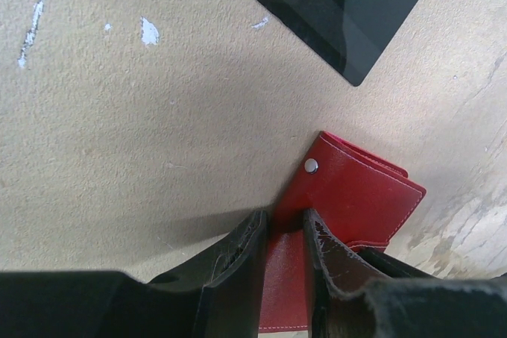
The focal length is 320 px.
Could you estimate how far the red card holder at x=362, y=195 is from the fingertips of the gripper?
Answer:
4.3 cm
